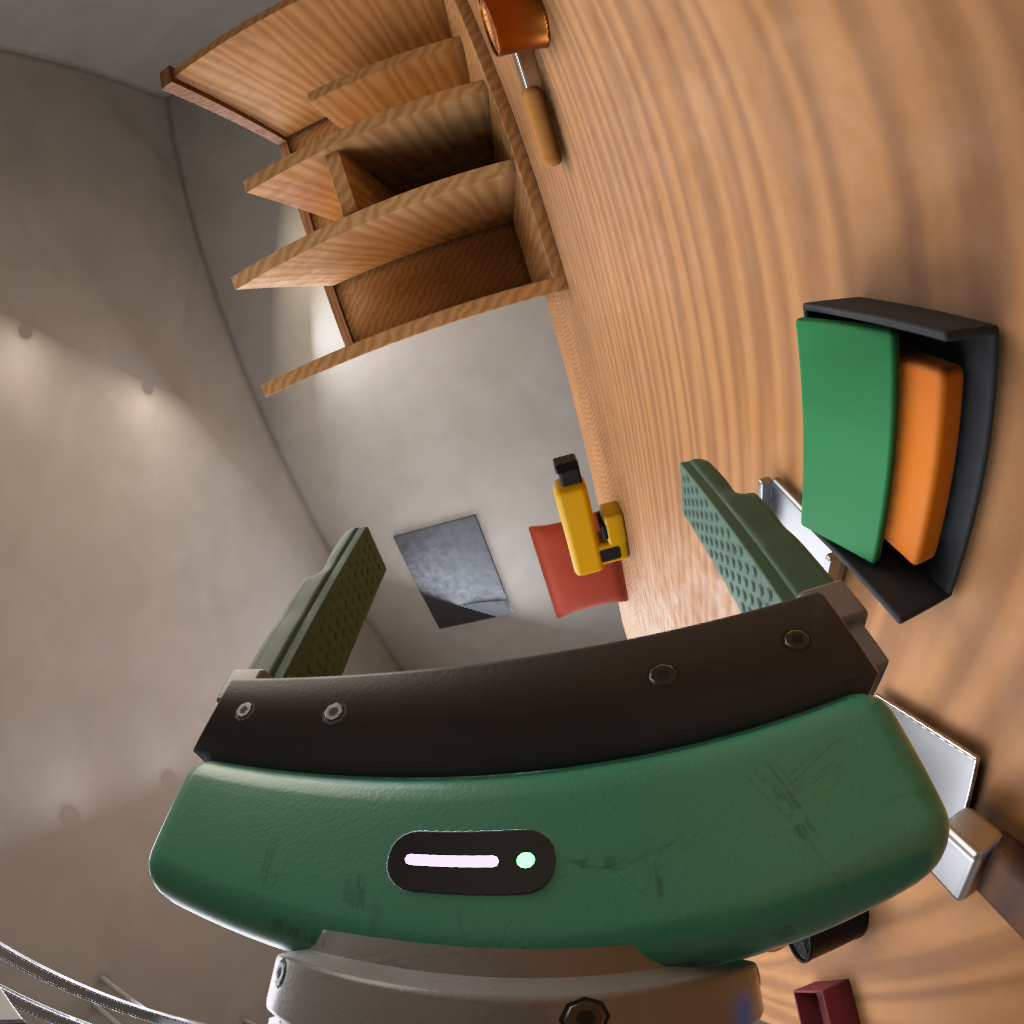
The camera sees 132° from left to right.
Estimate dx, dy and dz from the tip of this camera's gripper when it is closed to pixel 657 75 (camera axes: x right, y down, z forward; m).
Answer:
(0.089, -0.283, 0.023)

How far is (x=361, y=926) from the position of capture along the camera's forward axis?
0.102 feet

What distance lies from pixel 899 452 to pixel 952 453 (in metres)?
0.021

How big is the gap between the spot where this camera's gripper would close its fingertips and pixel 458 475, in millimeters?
2872

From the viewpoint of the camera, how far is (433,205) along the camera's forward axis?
908 millimetres

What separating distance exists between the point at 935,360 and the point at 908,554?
0.225 ft

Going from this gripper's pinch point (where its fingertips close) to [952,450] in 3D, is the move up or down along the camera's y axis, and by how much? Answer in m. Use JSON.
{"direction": "up", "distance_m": 0.022}

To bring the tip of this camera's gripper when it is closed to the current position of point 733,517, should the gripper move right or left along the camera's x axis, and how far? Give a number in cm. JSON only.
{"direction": "right", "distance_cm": 5.3}

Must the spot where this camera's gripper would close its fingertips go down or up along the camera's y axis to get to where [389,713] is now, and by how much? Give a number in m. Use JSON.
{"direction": "down", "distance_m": 0.028}

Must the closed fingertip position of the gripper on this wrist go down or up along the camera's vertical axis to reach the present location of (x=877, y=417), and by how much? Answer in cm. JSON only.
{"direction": "up", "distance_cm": 3.4}

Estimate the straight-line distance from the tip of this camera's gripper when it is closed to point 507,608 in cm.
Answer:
344.7

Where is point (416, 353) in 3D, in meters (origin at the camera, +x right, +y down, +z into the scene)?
(-0.593, -0.984, 2.598)

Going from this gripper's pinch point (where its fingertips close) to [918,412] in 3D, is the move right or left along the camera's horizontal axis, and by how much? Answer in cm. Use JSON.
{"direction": "right", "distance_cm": 12.3}

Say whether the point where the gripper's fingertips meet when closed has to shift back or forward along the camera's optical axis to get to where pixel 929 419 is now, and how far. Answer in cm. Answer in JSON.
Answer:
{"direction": "back", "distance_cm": 6.2}

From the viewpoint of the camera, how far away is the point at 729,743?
0.142 feet

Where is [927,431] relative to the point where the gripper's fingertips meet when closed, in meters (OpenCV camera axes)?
(0.124, -0.027, -0.060)

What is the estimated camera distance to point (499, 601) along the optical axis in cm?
347.6

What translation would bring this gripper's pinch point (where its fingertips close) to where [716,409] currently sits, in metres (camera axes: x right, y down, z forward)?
(0.161, -0.085, 0.173)

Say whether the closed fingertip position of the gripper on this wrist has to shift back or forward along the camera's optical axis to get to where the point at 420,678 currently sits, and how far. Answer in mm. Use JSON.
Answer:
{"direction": "back", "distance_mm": 87}

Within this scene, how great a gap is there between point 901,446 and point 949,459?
0.019 metres
